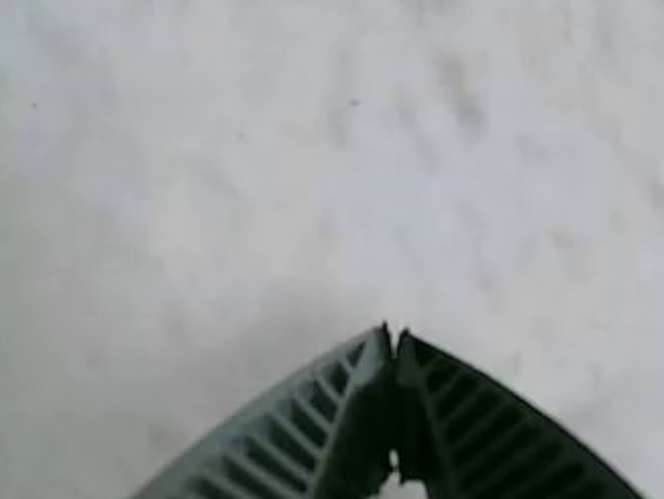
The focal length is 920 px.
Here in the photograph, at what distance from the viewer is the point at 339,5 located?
170 millimetres

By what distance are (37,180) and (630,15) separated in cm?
11.5

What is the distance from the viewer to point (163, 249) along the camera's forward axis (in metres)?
0.175

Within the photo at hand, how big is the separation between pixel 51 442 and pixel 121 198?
0.046 metres

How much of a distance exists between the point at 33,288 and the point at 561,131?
102 mm

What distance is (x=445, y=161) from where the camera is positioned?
0.162 metres

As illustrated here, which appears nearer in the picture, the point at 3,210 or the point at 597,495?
the point at 597,495

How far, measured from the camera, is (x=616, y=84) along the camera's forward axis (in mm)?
154

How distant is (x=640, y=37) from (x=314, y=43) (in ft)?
0.195

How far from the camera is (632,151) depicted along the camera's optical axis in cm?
15.2

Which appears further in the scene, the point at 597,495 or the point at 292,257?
the point at 292,257

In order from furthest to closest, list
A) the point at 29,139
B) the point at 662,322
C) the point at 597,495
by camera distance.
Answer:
the point at 29,139 → the point at 662,322 → the point at 597,495

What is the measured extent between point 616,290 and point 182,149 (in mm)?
84

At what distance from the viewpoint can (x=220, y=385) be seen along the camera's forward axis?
0.556 feet

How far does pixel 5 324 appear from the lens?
183 millimetres

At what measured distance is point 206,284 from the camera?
0.172 meters

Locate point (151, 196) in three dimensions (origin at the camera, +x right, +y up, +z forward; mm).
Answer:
(-33, 10, 177)

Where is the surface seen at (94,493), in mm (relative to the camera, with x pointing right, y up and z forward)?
(-42, -43, 174)

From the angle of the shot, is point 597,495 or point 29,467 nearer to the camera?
point 597,495

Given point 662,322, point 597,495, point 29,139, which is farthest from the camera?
point 29,139

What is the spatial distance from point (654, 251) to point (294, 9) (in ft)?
0.261

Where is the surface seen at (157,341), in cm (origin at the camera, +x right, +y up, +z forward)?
(-3.1, -1.6, 17.4)

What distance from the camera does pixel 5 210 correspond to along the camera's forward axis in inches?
7.29
